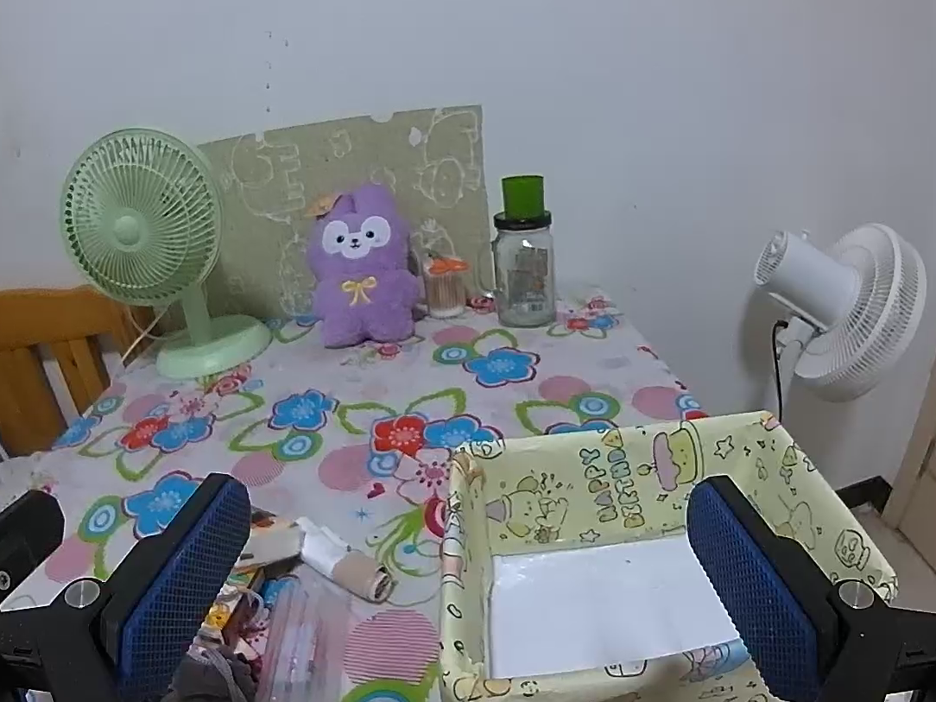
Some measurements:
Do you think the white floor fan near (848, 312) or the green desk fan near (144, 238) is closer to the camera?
green desk fan

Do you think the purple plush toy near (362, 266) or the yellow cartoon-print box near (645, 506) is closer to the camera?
yellow cartoon-print box

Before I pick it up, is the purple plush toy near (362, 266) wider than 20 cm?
No.

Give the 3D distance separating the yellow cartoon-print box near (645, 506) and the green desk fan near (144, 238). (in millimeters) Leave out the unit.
555

